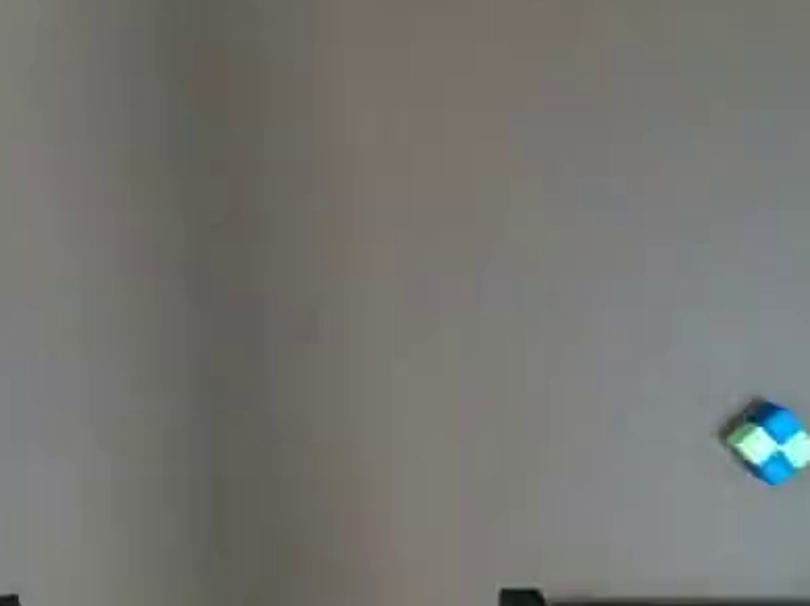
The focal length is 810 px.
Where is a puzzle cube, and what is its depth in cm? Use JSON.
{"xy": [771, 442], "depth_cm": 54.6}
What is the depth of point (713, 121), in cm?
54.9
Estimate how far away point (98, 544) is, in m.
0.603
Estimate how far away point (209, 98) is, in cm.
57.0
